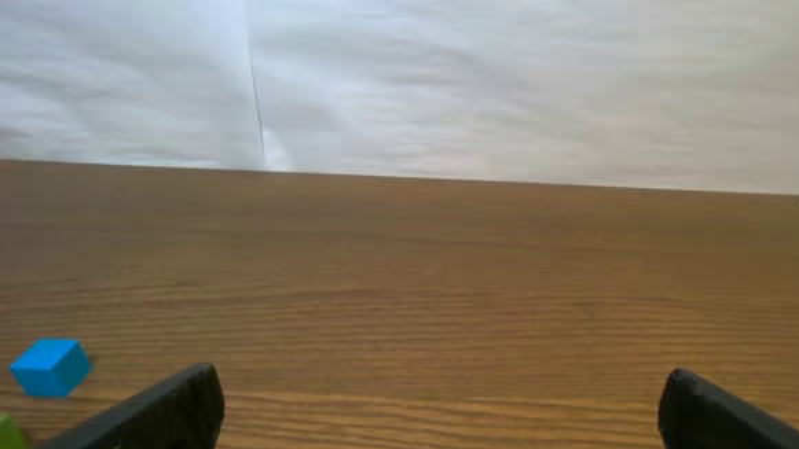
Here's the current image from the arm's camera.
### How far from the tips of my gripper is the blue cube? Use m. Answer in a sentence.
I estimate 0.316 m.

